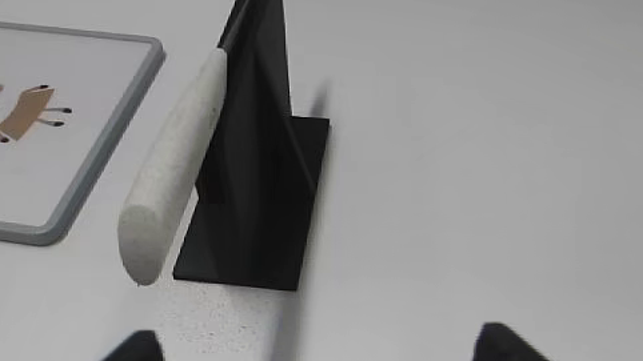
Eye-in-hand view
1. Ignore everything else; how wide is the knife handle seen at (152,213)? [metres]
about 0.022 metres
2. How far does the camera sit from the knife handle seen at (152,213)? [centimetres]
about 24.9 centimetres
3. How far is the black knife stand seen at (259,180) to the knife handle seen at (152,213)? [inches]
about 6.0 inches
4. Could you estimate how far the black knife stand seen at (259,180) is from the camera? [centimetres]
about 39.7 centimetres
